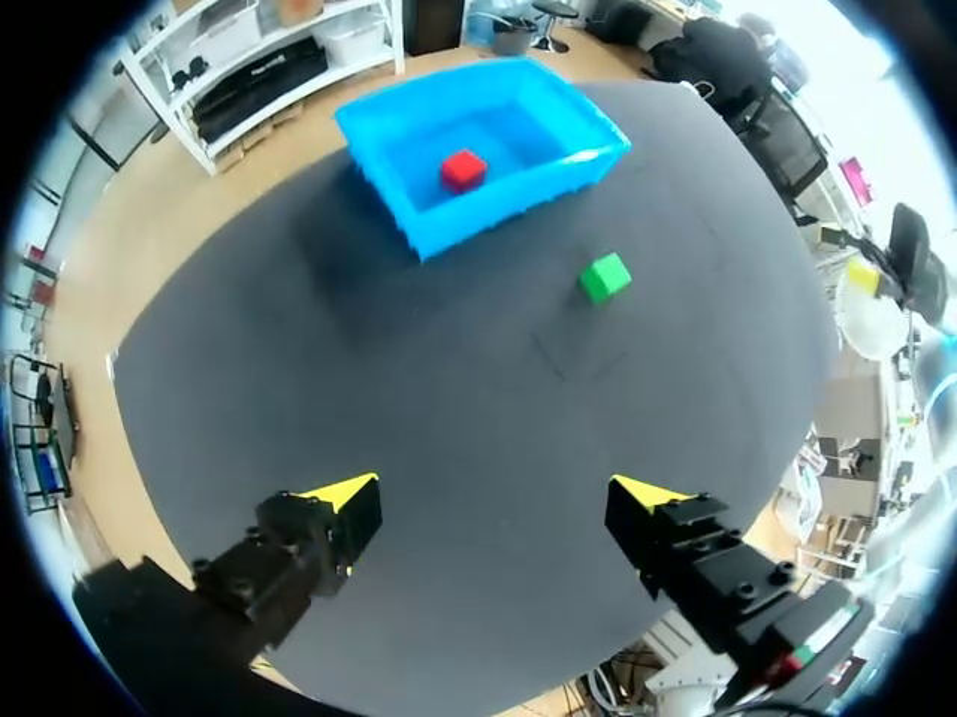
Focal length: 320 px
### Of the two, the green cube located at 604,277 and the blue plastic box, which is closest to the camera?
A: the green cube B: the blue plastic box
B

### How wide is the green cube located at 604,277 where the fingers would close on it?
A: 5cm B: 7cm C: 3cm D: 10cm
C

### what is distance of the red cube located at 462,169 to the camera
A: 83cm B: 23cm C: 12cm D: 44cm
B

